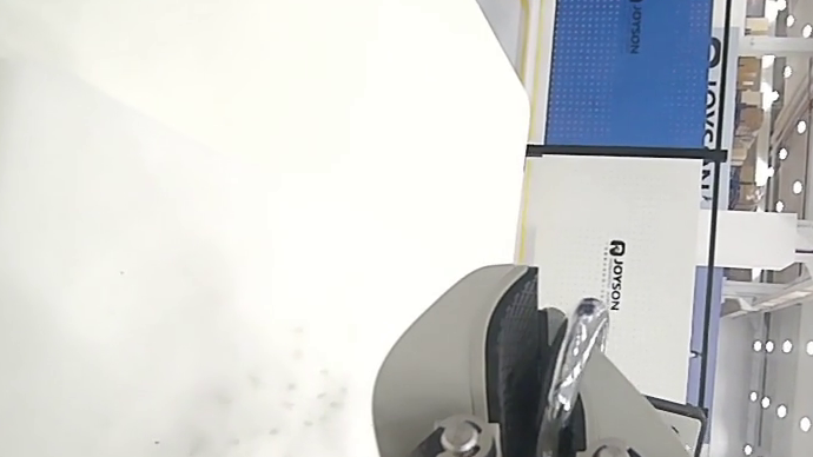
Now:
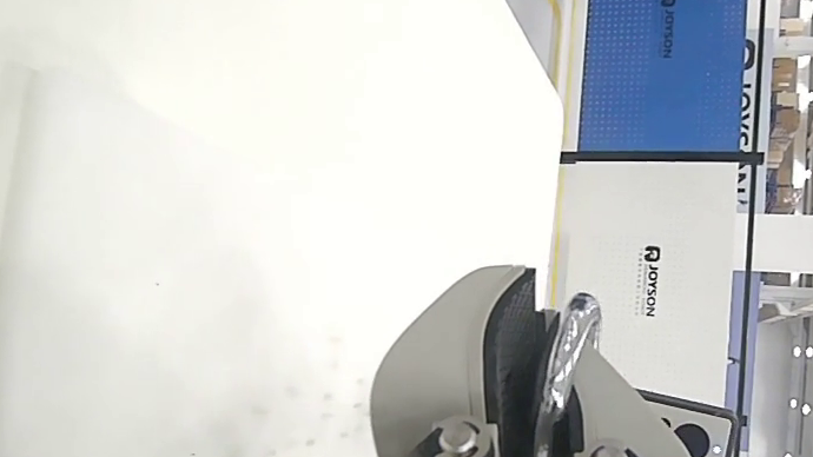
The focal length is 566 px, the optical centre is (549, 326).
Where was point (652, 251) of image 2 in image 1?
[617, 245]
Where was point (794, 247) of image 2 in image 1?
[756, 244]
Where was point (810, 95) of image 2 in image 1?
[773, 95]
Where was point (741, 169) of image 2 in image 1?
[705, 165]
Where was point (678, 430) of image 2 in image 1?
hidden
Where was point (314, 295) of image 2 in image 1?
[278, 285]
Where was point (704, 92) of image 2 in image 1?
[670, 89]
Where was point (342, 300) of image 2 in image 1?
[307, 291]
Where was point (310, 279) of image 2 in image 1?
[275, 270]
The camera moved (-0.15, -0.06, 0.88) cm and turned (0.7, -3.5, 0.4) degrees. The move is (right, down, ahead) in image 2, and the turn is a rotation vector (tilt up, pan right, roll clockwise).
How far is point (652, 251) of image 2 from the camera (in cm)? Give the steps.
Match in image 1: (617, 245)
Lens distortion: small
With the camera's turn undone = (617, 245) rotated by (-0.7, 3.5, -0.4) degrees = (652, 251)
Parallax in x = 652 - 652 = 0 px, too small to triangulate
Depth by eye: about 293.5 cm
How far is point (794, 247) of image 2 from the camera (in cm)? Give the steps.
Match in image 1: (756, 244)
Lens distortion: small
With the camera's turn undone = (756, 244) rotated by (-0.7, 3.5, -0.4) degrees = (795, 248)
Parallax in x = 795 - 794 = 1 px, too small to triangulate
Depth by eye: about 496.1 cm
